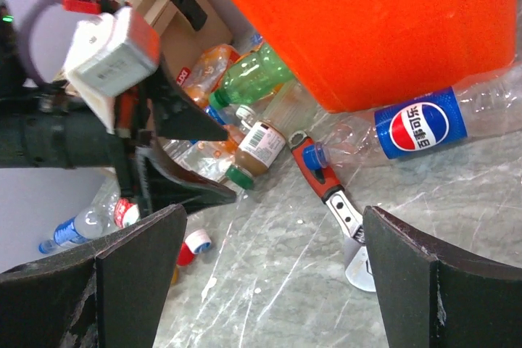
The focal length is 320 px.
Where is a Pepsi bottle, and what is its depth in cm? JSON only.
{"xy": [491, 105], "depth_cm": 27.8}
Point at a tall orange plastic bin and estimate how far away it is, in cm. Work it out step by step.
Pixel: (373, 52)
Opposite edges: (280, 56), (513, 56)
Size in pixels = 513 − 280 = 233 px
True size ≈ 24.7 cm
Depth = focal length × true size / size in pixels = 320 × 24.7 / 233 = 33.9 cm
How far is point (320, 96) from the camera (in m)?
0.425
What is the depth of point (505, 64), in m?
0.325
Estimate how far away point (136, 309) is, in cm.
10.1
